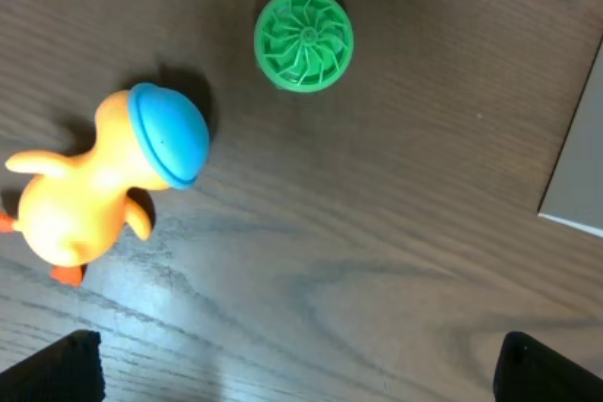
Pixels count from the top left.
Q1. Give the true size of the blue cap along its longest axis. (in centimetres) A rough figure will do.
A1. 5

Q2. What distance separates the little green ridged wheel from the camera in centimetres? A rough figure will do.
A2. 24

